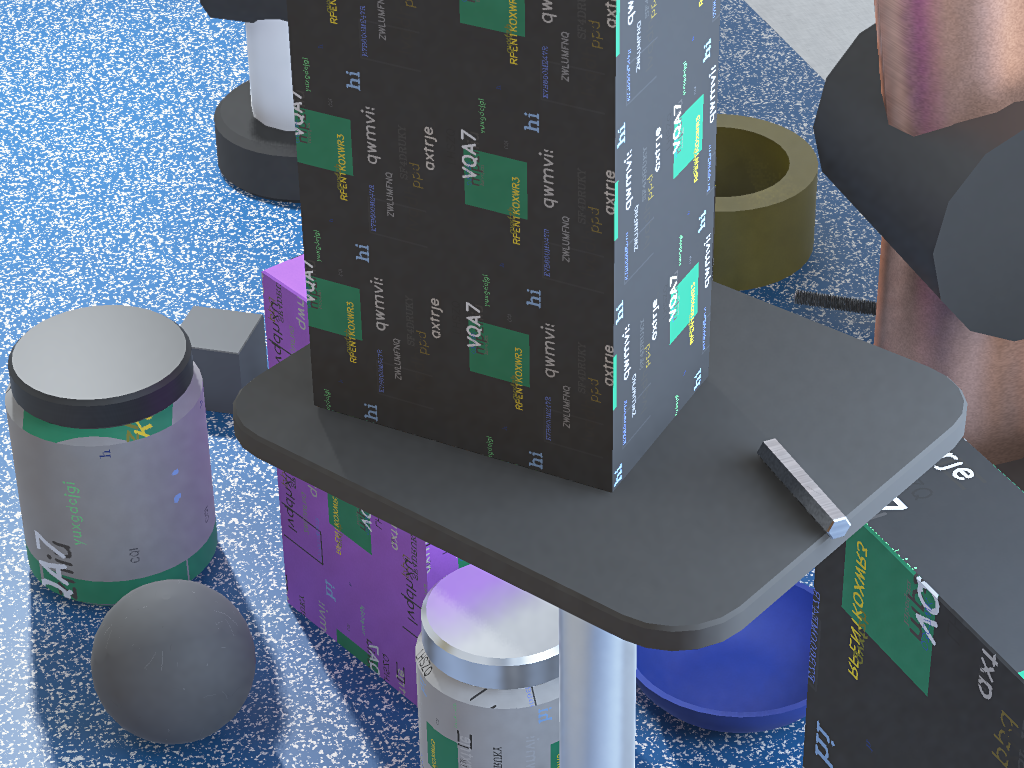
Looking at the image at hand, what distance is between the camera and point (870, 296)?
1364 millimetres

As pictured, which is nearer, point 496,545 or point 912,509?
point 496,545

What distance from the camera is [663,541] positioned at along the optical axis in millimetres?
681

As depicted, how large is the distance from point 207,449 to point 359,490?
1.516 feet

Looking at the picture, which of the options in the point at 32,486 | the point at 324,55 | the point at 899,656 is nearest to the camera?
the point at 324,55

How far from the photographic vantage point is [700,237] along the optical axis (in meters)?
0.710

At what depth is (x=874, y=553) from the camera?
84.5 cm

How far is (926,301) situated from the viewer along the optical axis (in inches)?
44.87

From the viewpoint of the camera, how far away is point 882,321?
117.5 centimetres

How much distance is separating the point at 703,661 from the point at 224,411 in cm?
29.5

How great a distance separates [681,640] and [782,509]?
2.23 inches

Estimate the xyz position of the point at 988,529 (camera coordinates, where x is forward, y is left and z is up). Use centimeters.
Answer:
(84.3, -15.2, -4.6)

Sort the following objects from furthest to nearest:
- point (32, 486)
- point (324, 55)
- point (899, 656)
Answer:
point (32, 486)
point (899, 656)
point (324, 55)

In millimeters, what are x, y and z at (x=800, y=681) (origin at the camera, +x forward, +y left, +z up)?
(1104, -120, -124)

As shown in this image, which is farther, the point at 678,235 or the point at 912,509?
the point at 912,509

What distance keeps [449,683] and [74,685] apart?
216 millimetres

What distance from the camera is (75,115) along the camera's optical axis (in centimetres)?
154.2

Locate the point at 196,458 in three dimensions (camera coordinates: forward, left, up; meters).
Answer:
(1.141, 0.136, -0.032)

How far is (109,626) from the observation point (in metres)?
1.059

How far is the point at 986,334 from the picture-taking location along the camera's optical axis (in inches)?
43.78

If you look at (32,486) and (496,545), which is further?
(32,486)

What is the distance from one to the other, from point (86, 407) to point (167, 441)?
40mm

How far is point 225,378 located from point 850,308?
1.043 ft
